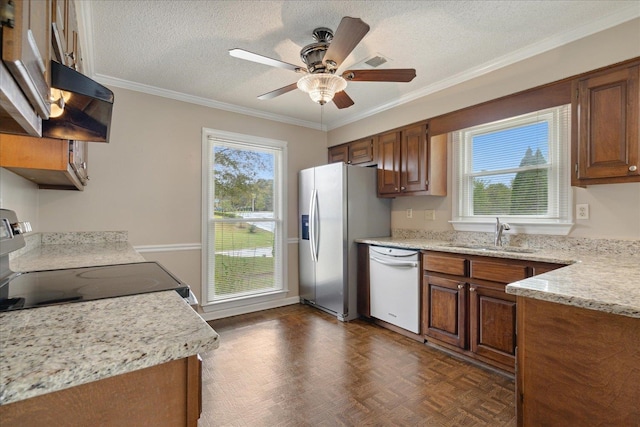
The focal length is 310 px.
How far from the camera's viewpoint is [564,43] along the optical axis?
226 cm

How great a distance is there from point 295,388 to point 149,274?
129cm

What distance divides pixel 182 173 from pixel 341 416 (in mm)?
2770

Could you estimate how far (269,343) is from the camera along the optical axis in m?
2.87

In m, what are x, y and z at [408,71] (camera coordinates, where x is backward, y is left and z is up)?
(-2.08, -0.60, 0.95)

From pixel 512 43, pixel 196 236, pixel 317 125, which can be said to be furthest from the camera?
pixel 317 125

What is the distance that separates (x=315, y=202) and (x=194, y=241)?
1458mm

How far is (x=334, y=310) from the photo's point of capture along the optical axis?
3.59 m

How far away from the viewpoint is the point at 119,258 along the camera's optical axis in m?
1.96

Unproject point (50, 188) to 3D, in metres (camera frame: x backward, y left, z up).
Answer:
(-2.65, 2.31, 0.21)

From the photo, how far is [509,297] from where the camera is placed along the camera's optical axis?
2264mm

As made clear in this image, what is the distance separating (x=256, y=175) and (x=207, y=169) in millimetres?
631

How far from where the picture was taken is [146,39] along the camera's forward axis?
2.31 metres

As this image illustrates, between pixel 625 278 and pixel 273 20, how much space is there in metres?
2.44

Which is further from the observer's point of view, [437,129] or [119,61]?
[437,129]

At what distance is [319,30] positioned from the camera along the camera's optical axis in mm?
2154

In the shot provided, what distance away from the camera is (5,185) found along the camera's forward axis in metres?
1.74

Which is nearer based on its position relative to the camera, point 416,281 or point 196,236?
point 416,281

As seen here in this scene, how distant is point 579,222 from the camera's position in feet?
7.74

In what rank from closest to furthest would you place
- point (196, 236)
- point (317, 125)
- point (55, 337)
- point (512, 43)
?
point (55, 337)
point (512, 43)
point (196, 236)
point (317, 125)

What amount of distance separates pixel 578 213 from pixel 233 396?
283 cm

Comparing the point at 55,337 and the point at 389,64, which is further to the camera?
the point at 389,64

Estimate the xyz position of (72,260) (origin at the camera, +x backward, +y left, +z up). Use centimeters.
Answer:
(-187, 150, -28)
